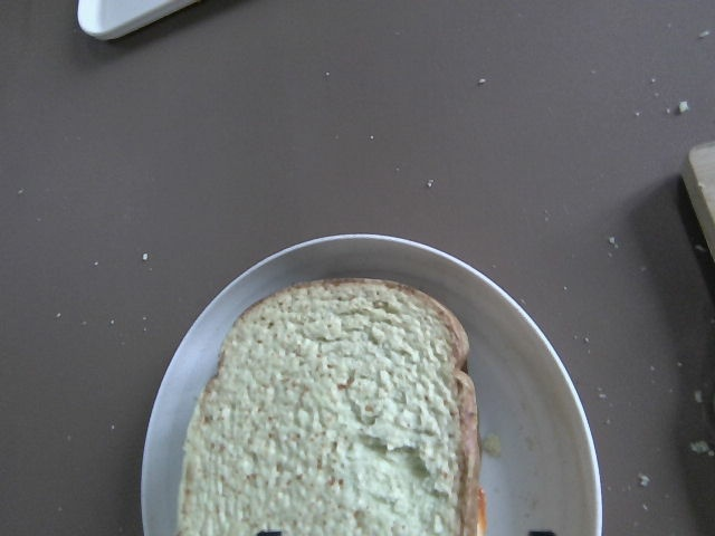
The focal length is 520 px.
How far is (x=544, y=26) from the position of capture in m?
0.258

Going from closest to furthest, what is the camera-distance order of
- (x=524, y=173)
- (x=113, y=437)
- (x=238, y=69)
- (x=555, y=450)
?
1. (x=555, y=450)
2. (x=524, y=173)
3. (x=113, y=437)
4. (x=238, y=69)

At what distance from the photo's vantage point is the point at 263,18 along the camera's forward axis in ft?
1.093

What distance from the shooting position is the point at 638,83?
0.234 metres

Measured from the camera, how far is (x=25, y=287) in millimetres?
355

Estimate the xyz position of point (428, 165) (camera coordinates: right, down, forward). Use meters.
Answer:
(0.035, -0.051, 0.263)

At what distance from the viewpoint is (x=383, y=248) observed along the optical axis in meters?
0.233

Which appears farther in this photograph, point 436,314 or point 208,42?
point 208,42

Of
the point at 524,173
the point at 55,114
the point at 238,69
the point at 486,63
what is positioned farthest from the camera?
the point at 55,114

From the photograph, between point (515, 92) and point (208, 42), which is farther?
point (208, 42)

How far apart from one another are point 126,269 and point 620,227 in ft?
0.911

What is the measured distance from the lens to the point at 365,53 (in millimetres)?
295

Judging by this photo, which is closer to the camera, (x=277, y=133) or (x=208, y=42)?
(x=277, y=133)

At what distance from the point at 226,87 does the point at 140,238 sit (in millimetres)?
110

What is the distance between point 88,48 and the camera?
1.298 ft

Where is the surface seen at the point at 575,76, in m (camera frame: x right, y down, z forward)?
(0.103, -0.090, 0.246)

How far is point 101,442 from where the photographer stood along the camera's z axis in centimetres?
29.8

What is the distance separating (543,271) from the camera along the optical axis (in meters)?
0.229

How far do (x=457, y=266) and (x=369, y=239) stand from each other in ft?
0.141

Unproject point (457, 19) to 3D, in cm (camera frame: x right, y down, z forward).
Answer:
(5.3, -13.3, 27.8)

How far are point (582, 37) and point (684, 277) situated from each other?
0.125 meters

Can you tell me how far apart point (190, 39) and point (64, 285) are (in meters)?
0.186

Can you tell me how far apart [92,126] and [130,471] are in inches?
9.42
